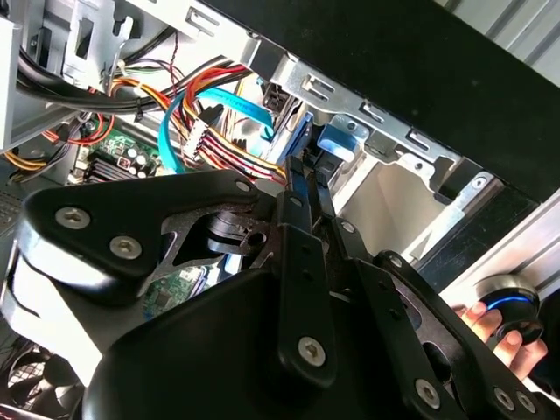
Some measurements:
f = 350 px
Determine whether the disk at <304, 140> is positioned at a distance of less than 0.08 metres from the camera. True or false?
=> False.
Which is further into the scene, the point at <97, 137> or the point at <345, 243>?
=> The point at <97, 137>.
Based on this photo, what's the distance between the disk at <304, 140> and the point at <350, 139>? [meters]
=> 0.022 metres.
